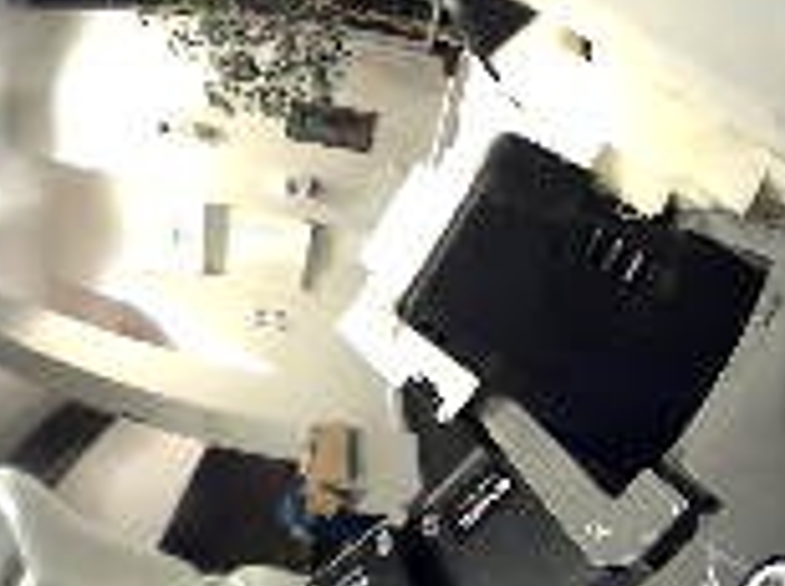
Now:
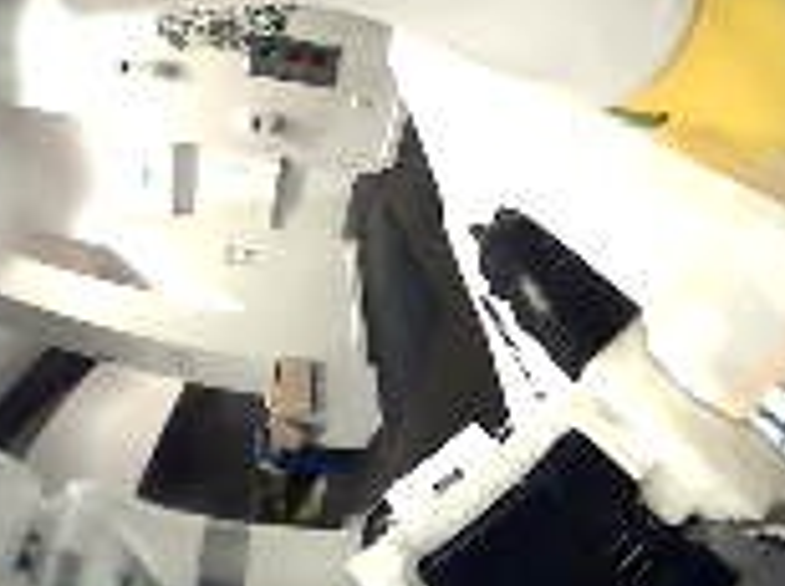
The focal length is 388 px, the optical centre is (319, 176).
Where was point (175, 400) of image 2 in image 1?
[195, 464]
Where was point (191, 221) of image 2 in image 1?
[220, 282]
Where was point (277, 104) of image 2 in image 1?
[314, 168]
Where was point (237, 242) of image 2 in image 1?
[267, 303]
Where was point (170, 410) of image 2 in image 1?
[190, 475]
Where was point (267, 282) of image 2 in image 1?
[297, 346]
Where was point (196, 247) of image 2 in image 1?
[224, 308]
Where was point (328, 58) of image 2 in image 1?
[364, 125]
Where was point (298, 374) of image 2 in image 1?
[334, 440]
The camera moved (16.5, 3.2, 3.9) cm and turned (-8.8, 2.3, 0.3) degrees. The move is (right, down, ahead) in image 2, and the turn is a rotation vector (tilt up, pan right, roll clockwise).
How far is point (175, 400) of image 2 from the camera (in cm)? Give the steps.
In image 1: (195, 464)
Lens distortion: too large to triangulate
Estimated depth ≈ 372.4 cm
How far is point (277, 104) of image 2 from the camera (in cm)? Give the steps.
In image 1: (314, 168)
Lens distortion: small
Without the rotation = (314, 168) rotated by (8.8, -2.3, -0.3) degrees = (298, 108)
Disparity in x = 298 − 277 = 21 px
Pixels from centre = 298 − 319 = -21 px
Depth = (focal length × move right − pixels from centre × move ahead) / disparity = (388 × 16.5 − (-21) × 3.9) / 21 = (6402 − (-81.9)) / 21 = 6483.9 / 21 = 308.8 cm
